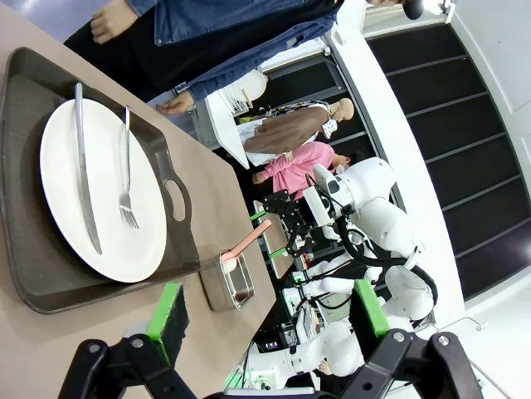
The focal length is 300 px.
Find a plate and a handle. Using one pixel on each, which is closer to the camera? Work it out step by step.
Plate: pixel (129, 258), depth: about 36.2 cm
Handle: pixel (235, 249), depth: about 64.3 cm
Compare the depths: 36.2 < 64.3
Answer: plate
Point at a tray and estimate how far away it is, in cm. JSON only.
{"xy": [54, 282], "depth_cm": 24.2}
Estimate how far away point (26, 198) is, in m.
0.236
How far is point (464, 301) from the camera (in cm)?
398.0
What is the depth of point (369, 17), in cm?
463.5
